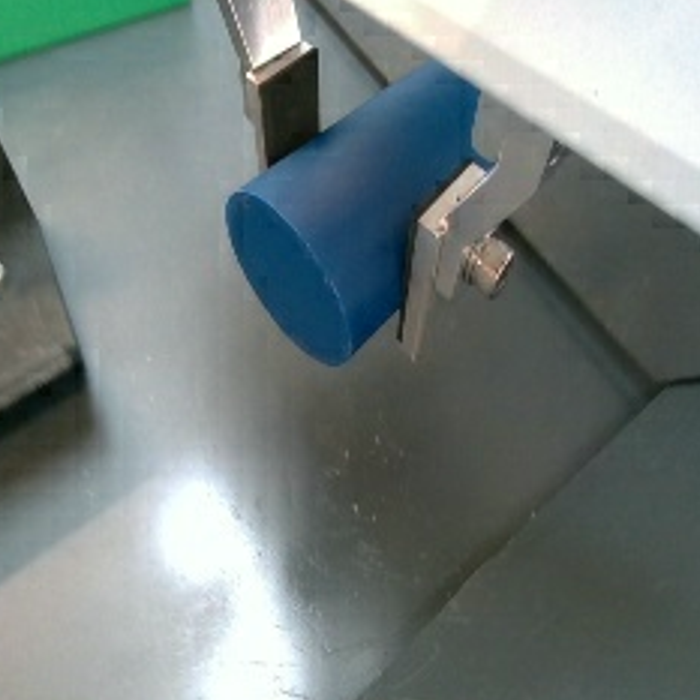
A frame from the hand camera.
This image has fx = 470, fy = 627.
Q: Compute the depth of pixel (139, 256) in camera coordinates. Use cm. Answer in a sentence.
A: The camera is separated from pixel (139, 256) by 22.7 cm.
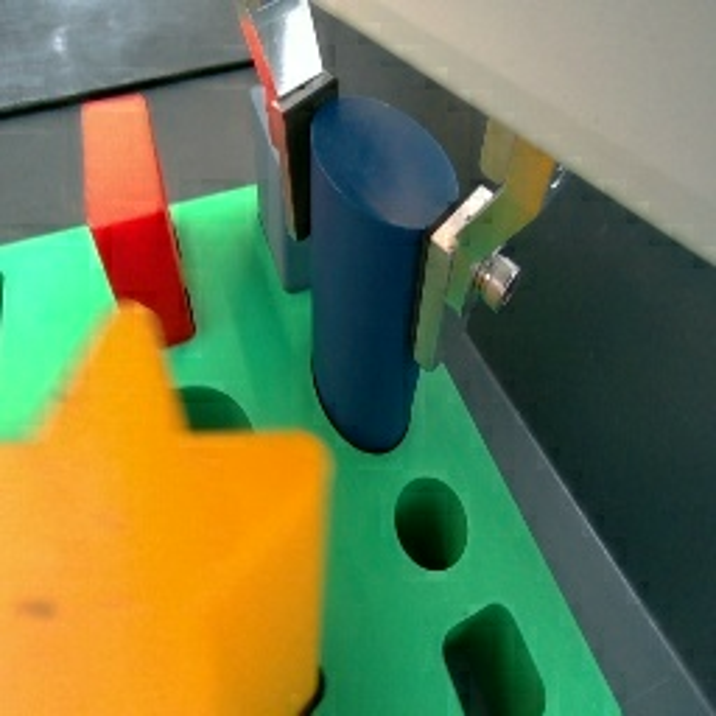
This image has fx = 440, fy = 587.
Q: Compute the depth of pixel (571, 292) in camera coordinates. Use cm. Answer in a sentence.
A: The camera is separated from pixel (571, 292) by 21.9 cm.
